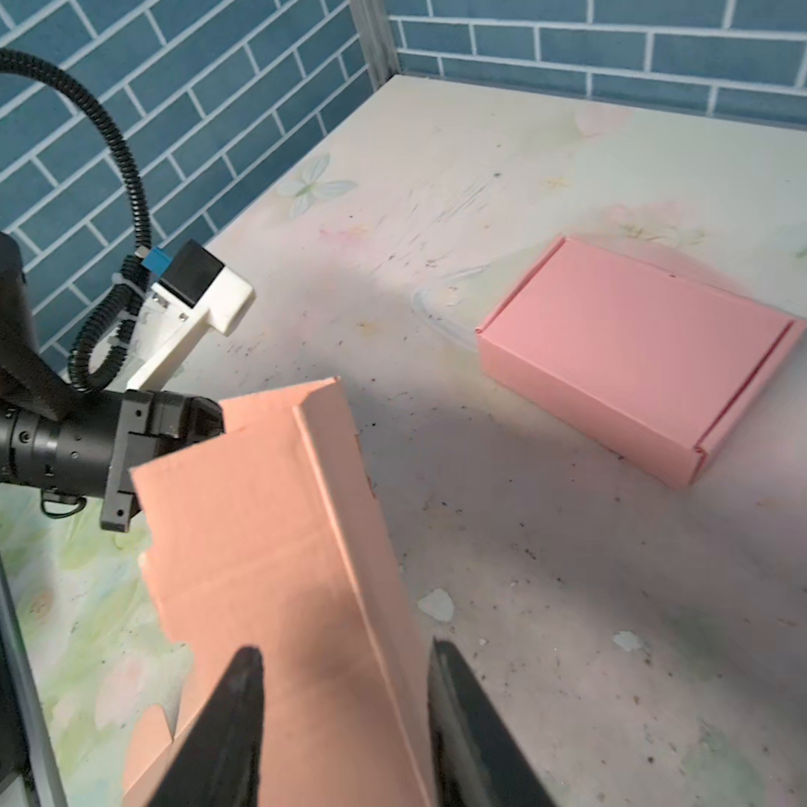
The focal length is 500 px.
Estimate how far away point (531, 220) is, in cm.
46.3
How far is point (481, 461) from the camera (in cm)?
35.1
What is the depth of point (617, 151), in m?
0.472
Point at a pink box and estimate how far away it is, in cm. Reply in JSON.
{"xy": [644, 353], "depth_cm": 30.6}
